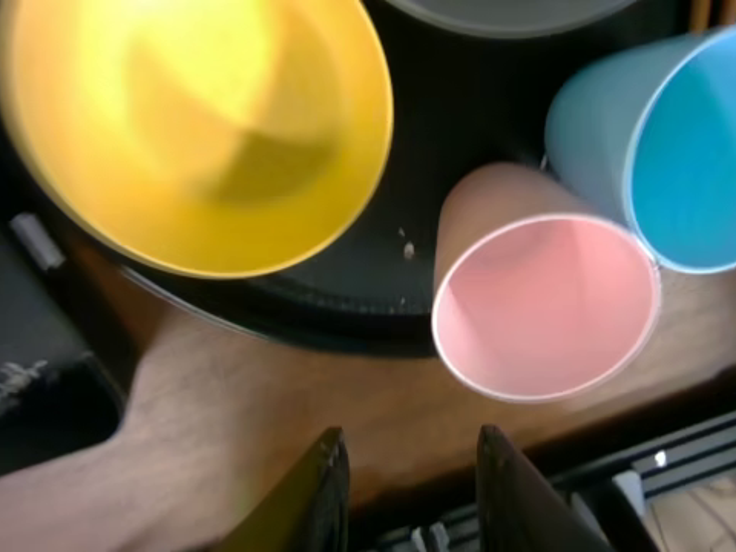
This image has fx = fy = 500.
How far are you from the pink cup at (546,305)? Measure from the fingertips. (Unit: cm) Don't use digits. thirteen centimetres
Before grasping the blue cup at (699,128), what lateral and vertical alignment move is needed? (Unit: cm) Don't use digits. right: eleven centimetres / up: four centimetres
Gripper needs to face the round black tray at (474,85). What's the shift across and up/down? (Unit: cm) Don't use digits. right: three centimetres / up: five centimetres
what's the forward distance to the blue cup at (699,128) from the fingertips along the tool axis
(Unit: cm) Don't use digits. thirteen centimetres
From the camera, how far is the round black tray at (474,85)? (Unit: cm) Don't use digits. twenty-two centimetres
